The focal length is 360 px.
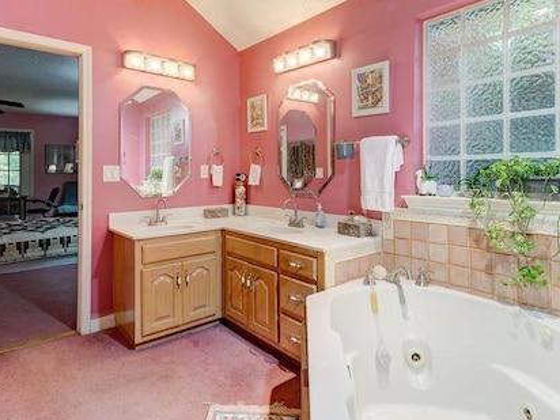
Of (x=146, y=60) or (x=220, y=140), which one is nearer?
(x=146, y=60)

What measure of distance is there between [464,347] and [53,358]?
2418 millimetres

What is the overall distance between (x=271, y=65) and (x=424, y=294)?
7.25 ft

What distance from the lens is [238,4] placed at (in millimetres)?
2813

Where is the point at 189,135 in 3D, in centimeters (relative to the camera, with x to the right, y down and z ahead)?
(-82, -68, 311)

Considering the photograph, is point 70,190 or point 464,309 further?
point 70,190

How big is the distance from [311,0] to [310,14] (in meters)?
0.13

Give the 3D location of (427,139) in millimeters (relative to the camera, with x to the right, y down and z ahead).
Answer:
(922, -458, 2284)

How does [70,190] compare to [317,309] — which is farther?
[70,190]

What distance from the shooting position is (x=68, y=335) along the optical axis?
2.61 m

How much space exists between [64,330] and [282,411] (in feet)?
5.98

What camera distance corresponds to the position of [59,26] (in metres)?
2.32

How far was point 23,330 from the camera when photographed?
8.58 ft

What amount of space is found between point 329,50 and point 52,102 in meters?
5.72

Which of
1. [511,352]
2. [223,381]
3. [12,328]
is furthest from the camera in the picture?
[12,328]

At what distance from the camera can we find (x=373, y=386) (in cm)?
183

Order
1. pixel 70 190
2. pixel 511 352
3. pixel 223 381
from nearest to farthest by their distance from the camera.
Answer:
1. pixel 511 352
2. pixel 223 381
3. pixel 70 190

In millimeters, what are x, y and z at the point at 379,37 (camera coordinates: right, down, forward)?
(655, -1153, 2319)

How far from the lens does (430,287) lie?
2.07 metres

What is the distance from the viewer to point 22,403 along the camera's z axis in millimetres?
1858

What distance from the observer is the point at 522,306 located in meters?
1.84

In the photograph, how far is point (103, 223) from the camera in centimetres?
267

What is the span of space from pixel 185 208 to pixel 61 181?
5.88 meters
